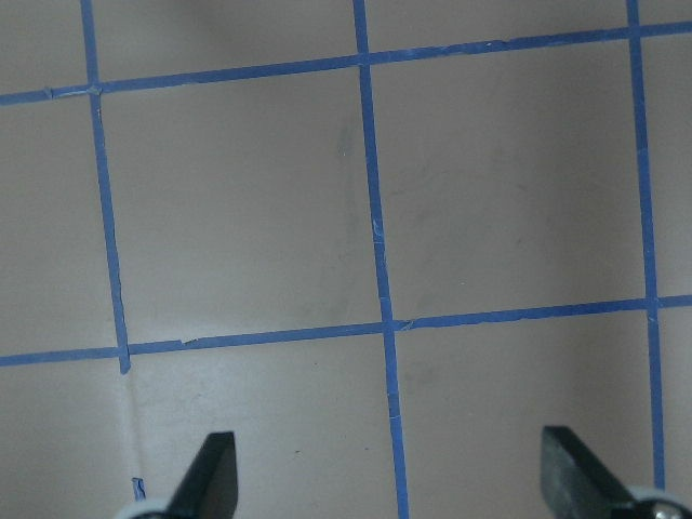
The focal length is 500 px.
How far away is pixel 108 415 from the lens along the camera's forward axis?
474mm

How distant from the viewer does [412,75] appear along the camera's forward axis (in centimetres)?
44.6

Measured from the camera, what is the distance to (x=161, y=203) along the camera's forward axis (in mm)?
459

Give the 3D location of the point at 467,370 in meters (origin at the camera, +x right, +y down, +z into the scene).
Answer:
(0.110, 0.102, 0.463)

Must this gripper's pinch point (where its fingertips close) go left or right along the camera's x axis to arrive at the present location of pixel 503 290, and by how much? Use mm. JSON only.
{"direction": "right", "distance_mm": 129}

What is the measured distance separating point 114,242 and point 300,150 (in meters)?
0.19

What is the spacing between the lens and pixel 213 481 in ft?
0.40

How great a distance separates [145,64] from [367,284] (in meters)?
0.28

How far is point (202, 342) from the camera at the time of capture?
467 millimetres

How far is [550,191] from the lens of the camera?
45.0 centimetres

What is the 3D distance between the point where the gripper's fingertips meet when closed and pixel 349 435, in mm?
328

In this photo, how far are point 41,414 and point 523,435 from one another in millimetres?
454

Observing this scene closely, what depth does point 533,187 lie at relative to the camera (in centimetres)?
45.0

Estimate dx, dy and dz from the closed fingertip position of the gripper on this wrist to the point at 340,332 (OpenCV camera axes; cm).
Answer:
(-1.9, 1.0, 30.4)

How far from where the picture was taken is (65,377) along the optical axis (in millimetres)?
472

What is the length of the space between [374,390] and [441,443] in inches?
3.15

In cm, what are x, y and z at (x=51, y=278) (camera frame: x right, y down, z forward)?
(-27.6, 1.8, 46.6)

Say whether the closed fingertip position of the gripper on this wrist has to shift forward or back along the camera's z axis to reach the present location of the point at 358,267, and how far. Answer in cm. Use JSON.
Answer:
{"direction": "forward", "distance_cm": 29.9}

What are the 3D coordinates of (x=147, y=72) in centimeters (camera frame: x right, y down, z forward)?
(-18.0, -16.8, 45.2)

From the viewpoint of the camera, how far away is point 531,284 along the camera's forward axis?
1.497 feet

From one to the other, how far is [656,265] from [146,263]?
464 mm

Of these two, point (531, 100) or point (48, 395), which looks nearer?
point (531, 100)

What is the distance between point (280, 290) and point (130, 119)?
0.21 metres
